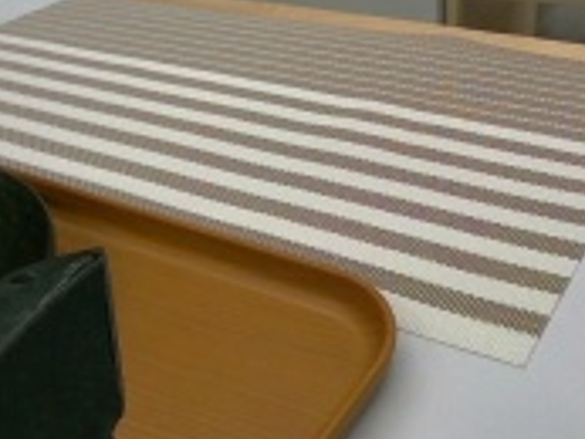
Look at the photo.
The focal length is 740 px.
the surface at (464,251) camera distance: 26.9 centimeters.
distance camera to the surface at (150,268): 27.8 centimeters.
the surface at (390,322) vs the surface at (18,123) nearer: The surface at (390,322).
